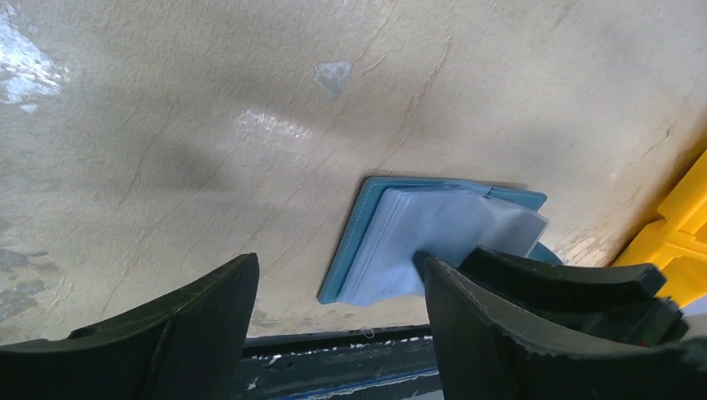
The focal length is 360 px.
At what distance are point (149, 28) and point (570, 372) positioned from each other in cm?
14.8

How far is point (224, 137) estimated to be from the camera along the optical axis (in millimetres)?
153

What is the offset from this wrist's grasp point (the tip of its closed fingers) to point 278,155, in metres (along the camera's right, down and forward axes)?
(-0.030, -0.047, 0.022)

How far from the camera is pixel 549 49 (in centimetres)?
20.4

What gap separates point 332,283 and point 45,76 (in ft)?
0.58

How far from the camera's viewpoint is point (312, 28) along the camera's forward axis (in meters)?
0.14

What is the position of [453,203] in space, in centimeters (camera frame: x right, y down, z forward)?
(6.1, 0.0, 23.1)

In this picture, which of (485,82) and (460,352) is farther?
(485,82)

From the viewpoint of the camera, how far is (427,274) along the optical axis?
137mm

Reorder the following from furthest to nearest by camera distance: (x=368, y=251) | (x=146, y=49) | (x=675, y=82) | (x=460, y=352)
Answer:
(x=675, y=82) > (x=368, y=251) > (x=146, y=49) > (x=460, y=352)

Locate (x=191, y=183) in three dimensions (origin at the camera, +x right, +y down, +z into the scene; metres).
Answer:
(-0.075, -0.009, 0.159)

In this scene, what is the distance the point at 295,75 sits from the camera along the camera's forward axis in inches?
5.94

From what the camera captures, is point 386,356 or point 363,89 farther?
point 386,356

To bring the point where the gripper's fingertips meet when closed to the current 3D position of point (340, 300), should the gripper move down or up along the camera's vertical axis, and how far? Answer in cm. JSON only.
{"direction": "down", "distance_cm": 4.4}

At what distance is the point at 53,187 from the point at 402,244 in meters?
0.18

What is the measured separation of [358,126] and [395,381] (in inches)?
12.00

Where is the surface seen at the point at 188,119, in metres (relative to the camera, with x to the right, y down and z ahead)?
(-0.068, -0.034, 0.143)

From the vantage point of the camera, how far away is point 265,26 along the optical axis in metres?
0.14

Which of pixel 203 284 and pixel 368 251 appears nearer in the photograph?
pixel 203 284

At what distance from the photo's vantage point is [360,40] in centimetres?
15.4

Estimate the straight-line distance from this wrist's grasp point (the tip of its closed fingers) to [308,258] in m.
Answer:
0.08

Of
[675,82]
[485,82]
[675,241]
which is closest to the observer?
[485,82]

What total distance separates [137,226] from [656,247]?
50.5 centimetres

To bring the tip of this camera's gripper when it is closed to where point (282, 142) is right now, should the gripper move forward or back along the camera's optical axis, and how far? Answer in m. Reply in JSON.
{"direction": "forward", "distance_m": 0.018}

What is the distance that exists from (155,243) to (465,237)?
18.7cm

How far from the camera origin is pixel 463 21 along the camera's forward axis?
170mm

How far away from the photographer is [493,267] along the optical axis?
0.23 m
